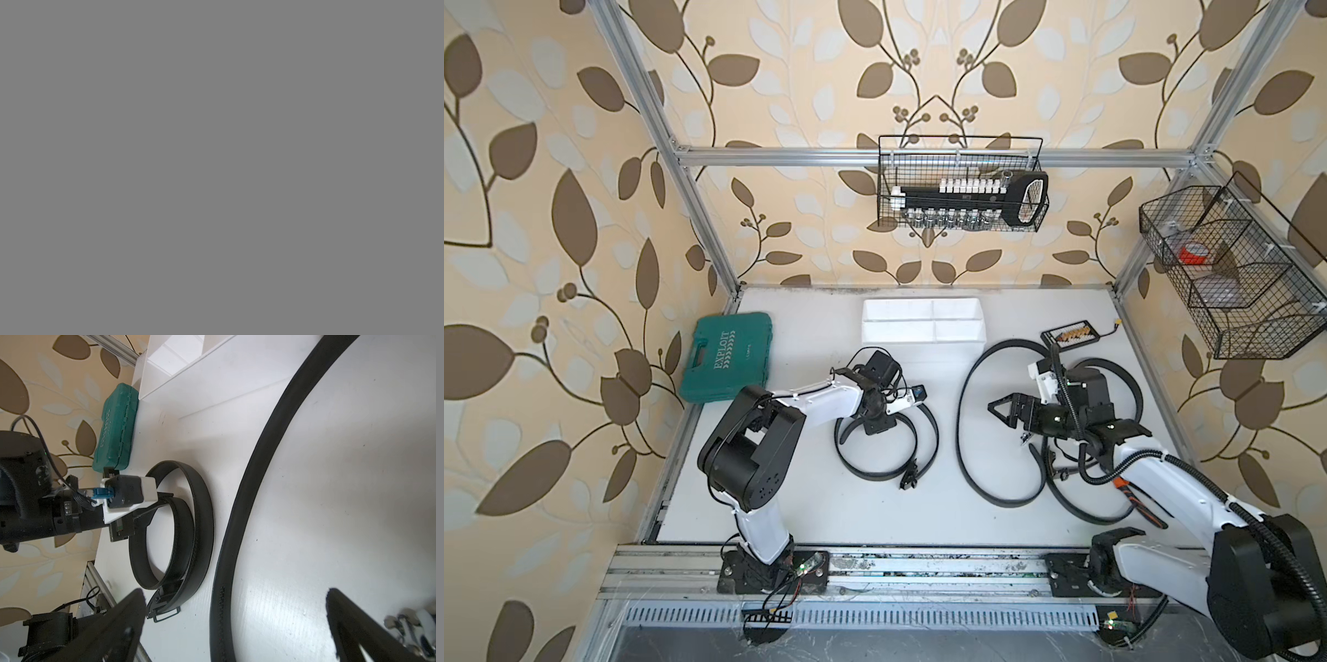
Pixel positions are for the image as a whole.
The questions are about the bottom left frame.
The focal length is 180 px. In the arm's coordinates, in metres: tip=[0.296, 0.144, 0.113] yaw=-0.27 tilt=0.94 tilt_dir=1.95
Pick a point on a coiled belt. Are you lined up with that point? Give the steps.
Coiled belt: pixel (205, 516)
Spot straight below the gripper: (304, 575)
Gap right in the image: about -0.127 m
Gap up in the image: about 0.061 m
Image right, in the arm's axes = (cos(yaw), sin(yaw)) = (cos(-0.27), sin(-0.27)) = (0.964, -0.267)
Image up, in the arm's axes = (-sin(yaw), cos(yaw)) = (0.267, 0.964)
Move = gap right * image right + gap up * image up = -0.127 * (0.964, -0.267) + 0.061 * (0.267, 0.964) = (-0.106, 0.093) m
Goal = tip + move = (0.296, 0.144) + (-0.106, 0.093) = (0.190, 0.237) m
Length of the move = sqrt((-0.106)^2 + 0.093^2) = 0.141 m
Lined up (within 0.02 m)? 0.141 >= 0.02, so no
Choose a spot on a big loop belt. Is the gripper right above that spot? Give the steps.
Big loop belt: pixel (231, 527)
Spot straight below the gripper: (304, 575)
Gap right in the image: about -0.076 m
Gap up in the image: about 0.044 m
Image right, in the arm's axes = (cos(yaw), sin(yaw)) = (cos(-0.27), sin(-0.27)) = (0.964, -0.267)
Image up, in the arm's axes = (-sin(yaw), cos(yaw)) = (0.267, 0.964)
Move = gap right * image right + gap up * image up = -0.076 * (0.964, -0.267) + 0.044 * (0.267, 0.964) = (-0.062, 0.063) m
Goal = tip + move = (0.296, 0.144) + (-0.062, 0.063) = (0.234, 0.207) m
Length of the move = sqrt((-0.062)^2 + 0.063^2) = 0.088 m
Lined up (within 0.02 m)? 0.088 >= 0.02, so no
